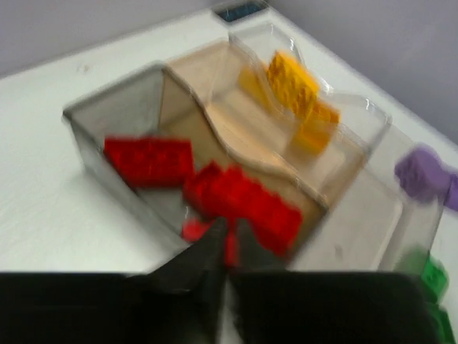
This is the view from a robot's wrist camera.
distance from camera to the red lego located at x=147, y=161: 0.223 meters
distance from camera to the square green brick located at x=448, y=333: 0.251 meters
sideways offset of the red lego located at x=147, y=161 from fingertips: 0.063 meters to the left
the square green brick located at x=448, y=333 left or right of hand: right
